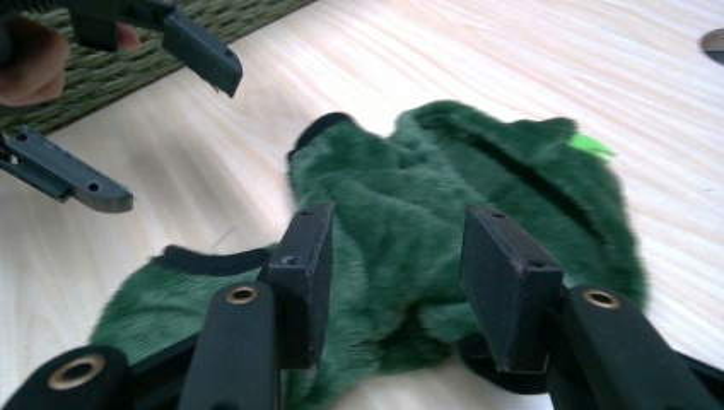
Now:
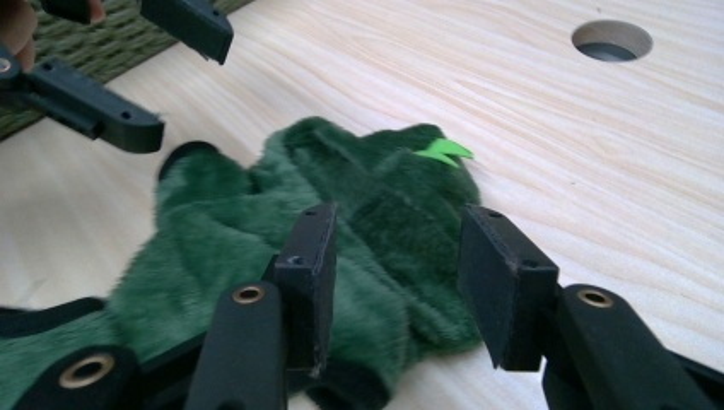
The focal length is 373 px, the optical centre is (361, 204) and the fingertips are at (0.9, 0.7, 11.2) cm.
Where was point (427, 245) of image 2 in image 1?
[564, 235]
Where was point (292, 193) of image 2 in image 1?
[440, 172]
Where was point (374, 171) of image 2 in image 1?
[533, 158]
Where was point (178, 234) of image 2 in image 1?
[334, 200]
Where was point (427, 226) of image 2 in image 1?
[561, 217]
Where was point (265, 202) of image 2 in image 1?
[419, 177]
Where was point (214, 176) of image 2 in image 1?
[363, 148]
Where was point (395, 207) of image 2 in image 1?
[527, 196]
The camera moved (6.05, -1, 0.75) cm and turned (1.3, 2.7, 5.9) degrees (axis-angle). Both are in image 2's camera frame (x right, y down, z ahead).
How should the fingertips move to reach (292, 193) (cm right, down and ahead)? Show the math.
Match in image 1: (440, 172)
Lens distortion: small
With the camera's turn undone = (440, 172) rotated by (-1.3, -2.7, -5.9) degrees = (418, 174)
Parallax in x = 418 − 292 = 126 px
Pixels from centre = 418 − 361 = 57 px
Depth = (focal length × move right − pixels from centre × move ahead) / parallax = (373 × 6.05 − 57 × 0.75) / 126 = (2256.65 − 42.75) / 126 = 2213.9 / 126 = 17.6 cm
Right of the camera = (x − centre x) × depth / focal length = (292 − 361) × 17.6 / 373 = -3.3 cm
Down from the camera = (y − centre y) × depth / focal length = (193 − 204) × 17.6 / 373 = -0.5 cm
From the fingertips = (right, down, depth) − fingertips = (-3.3, -0.5, 17.6) − (0.9, 0.7, 11.2) = (-4.2, -1.2, 6.4) cm
Between the fingers? no
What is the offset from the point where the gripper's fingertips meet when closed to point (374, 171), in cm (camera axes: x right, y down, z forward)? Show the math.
Match in image 1: (533, 158)
Lens distortion: small
With the camera's turn undone = (533, 158) rotated by (-1.3, -2.7, -5.9) degrees = (507, 151)
Parallax in x = 507 − 374 = 133 px
Pixels from centre = 507 − 361 = 146 px
Depth = (focal length × move right − pixels from centre × move ahead) / parallax = (373 × 6.05 − 146 × 0.75) / 133 = (2256.65 − 109.5) / 133 = 2147.15 / 133 = 16.1 cm
Right of the camera = (x − centre x) × depth / focal length = (374 − 361) × 16.1 / 373 = 0.6 cm
Down from the camera = (y − centre y) × depth / focal length = (171 − 204) × 16.1 / 373 = -1.4 cm
From the fingertips = (right, down, depth) − fingertips = (0.6, -1.4, 16.1) − (0.9, 0.7, 11.2) = (-0.3, -2.1, 4.9) cm
Between the fingers? no
